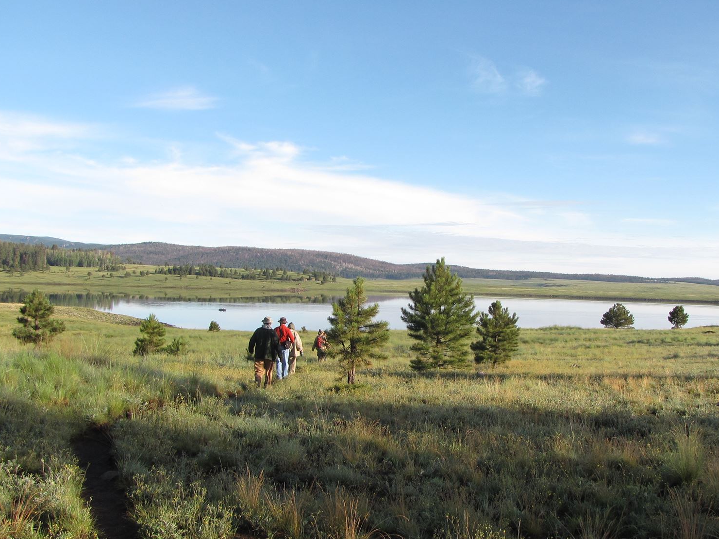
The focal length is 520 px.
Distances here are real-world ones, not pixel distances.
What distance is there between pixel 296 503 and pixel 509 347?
75.4 ft

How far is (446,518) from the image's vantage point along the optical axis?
13.4ft

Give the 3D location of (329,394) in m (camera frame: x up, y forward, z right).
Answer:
(-2.78, 11.43, -0.63)

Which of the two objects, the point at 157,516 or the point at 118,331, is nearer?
the point at 157,516

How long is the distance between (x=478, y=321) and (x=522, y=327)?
53162 millimetres

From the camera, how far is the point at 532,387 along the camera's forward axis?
13.5 meters

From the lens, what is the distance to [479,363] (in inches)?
1052

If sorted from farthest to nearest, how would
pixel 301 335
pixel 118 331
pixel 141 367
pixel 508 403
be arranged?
pixel 118 331
pixel 301 335
pixel 141 367
pixel 508 403

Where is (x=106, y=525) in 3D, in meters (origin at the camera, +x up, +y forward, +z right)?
(-2.29, 4.67, -2.24)

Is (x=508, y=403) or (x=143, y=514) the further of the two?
(x=508, y=403)

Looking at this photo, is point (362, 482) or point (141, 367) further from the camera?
point (141, 367)

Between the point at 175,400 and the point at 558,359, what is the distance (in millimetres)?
25564

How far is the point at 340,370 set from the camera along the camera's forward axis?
2015 cm

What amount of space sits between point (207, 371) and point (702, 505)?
12.1 metres

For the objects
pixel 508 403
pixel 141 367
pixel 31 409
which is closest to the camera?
pixel 31 409

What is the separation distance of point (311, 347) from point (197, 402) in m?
28.1

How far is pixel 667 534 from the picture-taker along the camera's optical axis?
13.4ft

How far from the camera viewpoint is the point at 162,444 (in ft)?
21.5

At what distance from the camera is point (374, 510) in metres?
4.72

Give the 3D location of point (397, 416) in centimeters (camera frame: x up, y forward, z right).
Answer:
(-252, 872, 65)

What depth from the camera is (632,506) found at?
4660 mm

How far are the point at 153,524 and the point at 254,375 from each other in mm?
10076

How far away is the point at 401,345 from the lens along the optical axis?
44604 millimetres
